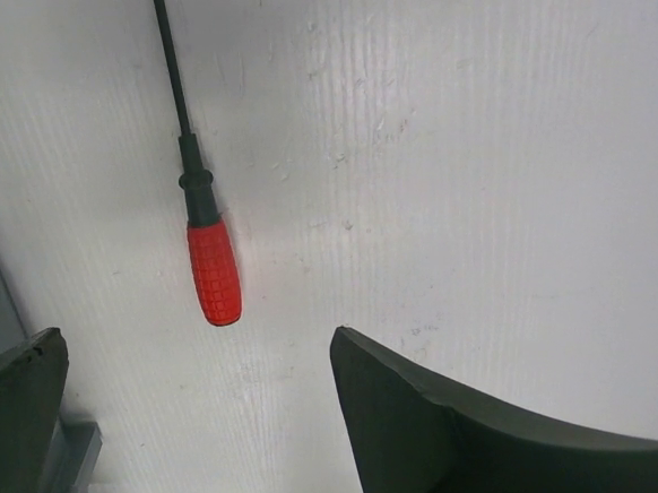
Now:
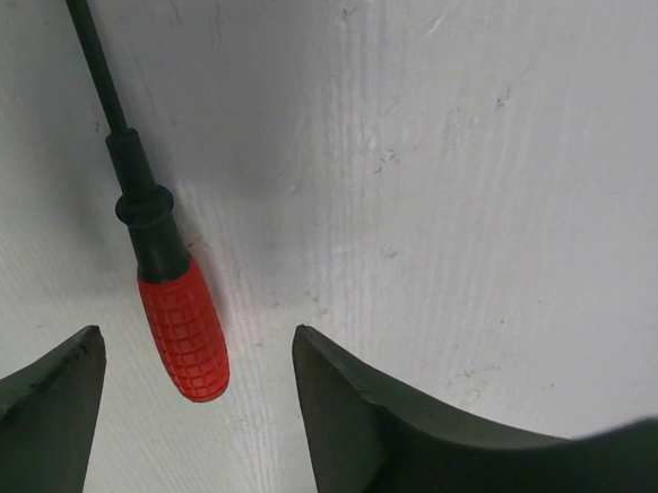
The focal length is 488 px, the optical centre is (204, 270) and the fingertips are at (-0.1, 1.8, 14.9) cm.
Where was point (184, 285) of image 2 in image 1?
[215, 231]
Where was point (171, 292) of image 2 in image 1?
[206, 234]
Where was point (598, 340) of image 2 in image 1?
[501, 305]
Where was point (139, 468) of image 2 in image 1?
[167, 415]
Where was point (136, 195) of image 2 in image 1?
[191, 171]
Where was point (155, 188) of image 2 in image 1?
[203, 170]
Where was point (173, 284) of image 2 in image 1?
[208, 229]
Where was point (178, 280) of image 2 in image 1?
[211, 227]
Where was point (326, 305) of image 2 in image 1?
[308, 265]
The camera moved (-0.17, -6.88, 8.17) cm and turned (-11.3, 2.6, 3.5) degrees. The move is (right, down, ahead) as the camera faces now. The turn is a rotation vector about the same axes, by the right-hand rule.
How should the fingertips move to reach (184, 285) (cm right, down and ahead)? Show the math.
Same point in image 1: (215, 231)
Lens distortion: small
With the camera's turn undone = (215, 231) rotated by (11.3, -2.6, -3.5) degrees = (187, 131)
Disparity in y = 131 − 285 = -154 px
Pixels from centre = 131 − 270 = -139 px
Depth = (focal length × move down − pixels from centre × move ahead) ÷ disparity = (488 × (-6.88) − (-139) × 8.17) ÷ (-154) = (-3357.44 − (-1135.63)) ÷ (-154) = -2221.81 ÷ (-154) = 14.4 cm
Right of the camera = (x − centre x) × depth ÷ focal length = (184 − 204) × 14.4 ÷ 488 = -0.6 cm
Down from the camera = (y − centre y) × depth ÷ focal length = (285 − 270) × 14.4 ÷ 488 = 0.4 cm
From the fingertips = (right, down, depth) − fingertips = (-0.6, 0.4, 14.4) − (-0.1, 1.8, 14.9) = (-0.5, -1.4, -0.5) cm
Would closing now pinch that exact spot? maybe
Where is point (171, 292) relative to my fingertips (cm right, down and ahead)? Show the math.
Same point in image 1: (206, 234)
Lens distortion: small
With the camera's turn undone = (206, 234) rotated by (11.3, -2.6, -3.5) degrees = (178, 135)
Disparity in y = 135 − 292 = -157 px
Pixels from centre = 135 − 270 = -135 px
Depth = (focal length × move down − pixels from centre × move ahead) ÷ disparity = (488 × (-6.88) − (-135) × 8.17) ÷ (-157) = (-3357.44 − (-1102.95)) ÷ (-157) = -2254.49 ÷ (-157) = 14.4 cm
Right of the camera = (x − centre x) × depth ÷ focal length = (171 − 204) × 14.4 ÷ 488 = -1.0 cm
Down from the camera = (y − centre y) × depth ÷ focal length = (292 − 270) × 14.4 ÷ 488 = 0.6 cm
From the fingertips = (right, down, depth) − fingertips = (-1.0, 0.6, 14.4) − (-0.1, 1.8, 14.9) = (-0.9, -1.2, -0.5) cm
Would closing now pinch that exact spot? maybe
